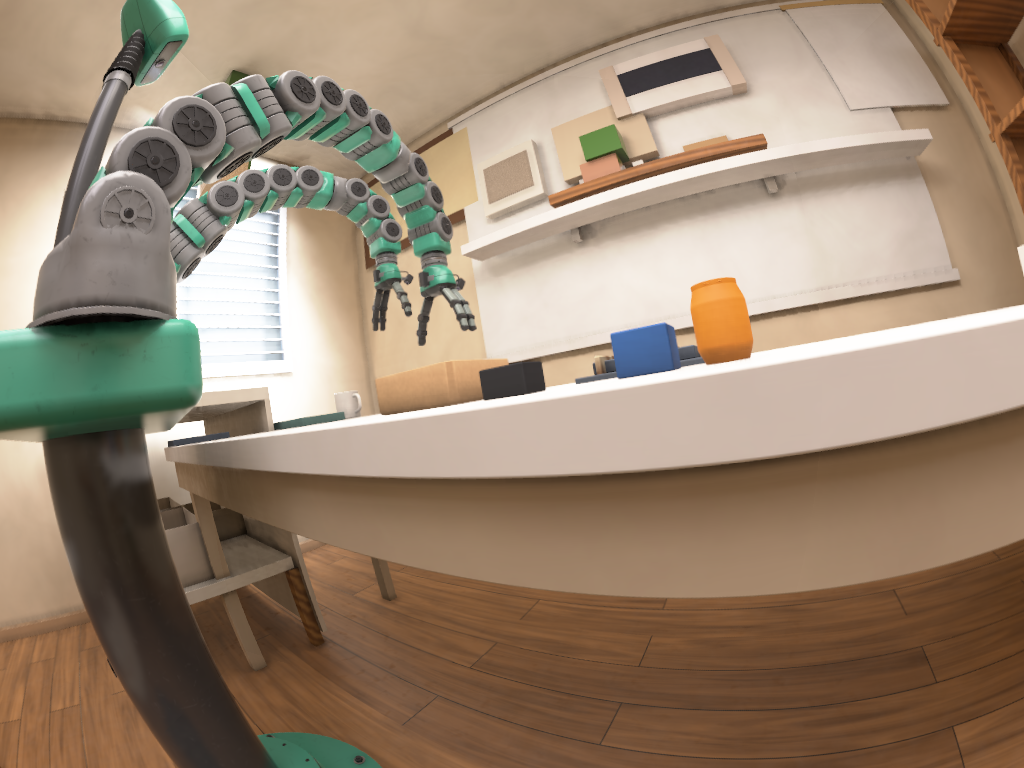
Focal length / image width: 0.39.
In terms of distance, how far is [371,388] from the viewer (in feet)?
8.811

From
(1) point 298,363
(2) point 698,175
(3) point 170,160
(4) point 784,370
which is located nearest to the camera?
(4) point 784,370

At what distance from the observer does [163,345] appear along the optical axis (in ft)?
0.765

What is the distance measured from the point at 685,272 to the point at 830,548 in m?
1.635

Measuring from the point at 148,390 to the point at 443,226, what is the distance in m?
0.702

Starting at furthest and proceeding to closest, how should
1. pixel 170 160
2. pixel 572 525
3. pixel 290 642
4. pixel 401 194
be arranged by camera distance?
pixel 290 642
pixel 401 194
pixel 170 160
pixel 572 525

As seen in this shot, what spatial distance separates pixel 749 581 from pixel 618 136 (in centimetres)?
180.6

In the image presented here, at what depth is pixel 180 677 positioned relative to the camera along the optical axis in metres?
0.280

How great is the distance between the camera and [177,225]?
54.7 centimetres

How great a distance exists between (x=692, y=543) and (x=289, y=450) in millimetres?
342

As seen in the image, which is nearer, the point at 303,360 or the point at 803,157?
the point at 803,157

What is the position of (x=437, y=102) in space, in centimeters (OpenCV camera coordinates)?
(-46.5, -175.8, 200.0)

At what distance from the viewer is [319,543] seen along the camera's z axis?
2072 mm

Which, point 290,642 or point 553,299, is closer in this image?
point 290,642

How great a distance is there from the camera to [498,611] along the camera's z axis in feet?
4.011

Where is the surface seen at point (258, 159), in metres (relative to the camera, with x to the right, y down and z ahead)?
(-1.713, -1.517, 1.979)

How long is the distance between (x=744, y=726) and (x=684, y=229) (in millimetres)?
1750

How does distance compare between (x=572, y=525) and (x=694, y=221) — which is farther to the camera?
(x=694, y=221)

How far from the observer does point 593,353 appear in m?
1.830

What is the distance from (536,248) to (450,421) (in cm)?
184.2

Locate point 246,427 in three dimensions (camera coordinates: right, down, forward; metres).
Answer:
(-0.933, 0.153, 1.165)

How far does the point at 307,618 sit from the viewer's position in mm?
1026

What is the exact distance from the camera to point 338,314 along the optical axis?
8.254 feet
